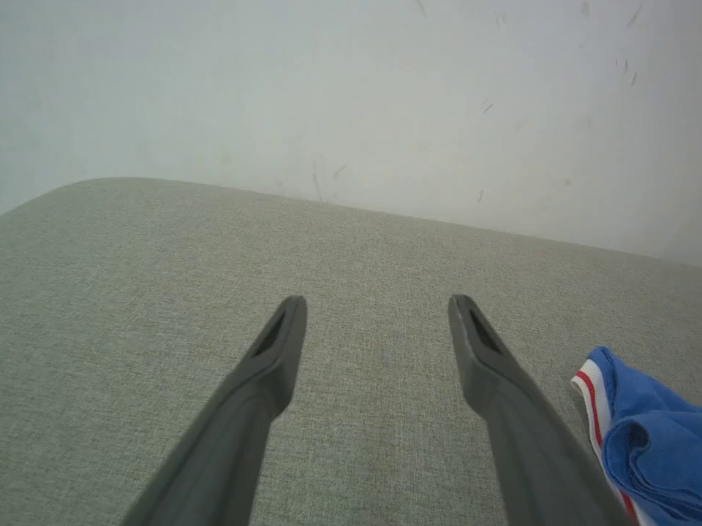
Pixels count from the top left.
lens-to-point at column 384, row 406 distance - 21.0 centimeters
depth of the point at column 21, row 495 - 17.4 centimeters
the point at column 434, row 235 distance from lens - 39.9 centimeters
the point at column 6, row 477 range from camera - 18.0 centimeters
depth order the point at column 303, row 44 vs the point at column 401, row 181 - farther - the point at column 401, row 181
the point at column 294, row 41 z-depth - 47.4 centimeters
